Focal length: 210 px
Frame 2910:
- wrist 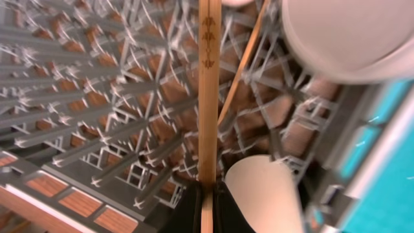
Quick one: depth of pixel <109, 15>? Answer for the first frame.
10.3 inches

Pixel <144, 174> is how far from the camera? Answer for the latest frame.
11.6 inches

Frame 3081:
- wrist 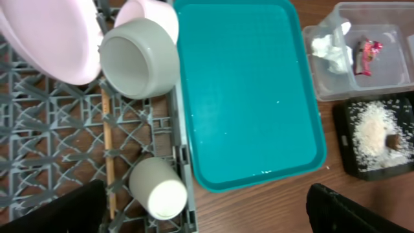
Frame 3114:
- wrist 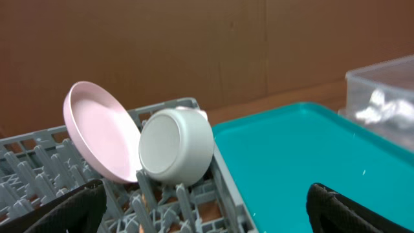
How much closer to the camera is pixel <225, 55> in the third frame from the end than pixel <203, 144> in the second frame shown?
7.1 inches

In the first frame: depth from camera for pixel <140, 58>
10.0 inches

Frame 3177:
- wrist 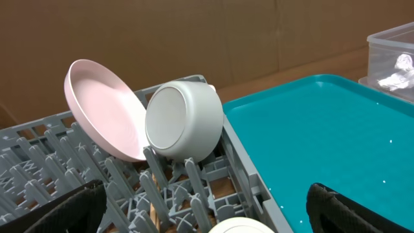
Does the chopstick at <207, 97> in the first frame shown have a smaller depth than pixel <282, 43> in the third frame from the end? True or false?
true

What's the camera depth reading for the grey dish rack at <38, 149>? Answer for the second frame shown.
13.5 inches

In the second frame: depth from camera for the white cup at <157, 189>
10.9 inches

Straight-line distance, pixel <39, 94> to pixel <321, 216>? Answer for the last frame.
26.6 inches

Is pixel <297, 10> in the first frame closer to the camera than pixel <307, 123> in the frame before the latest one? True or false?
true

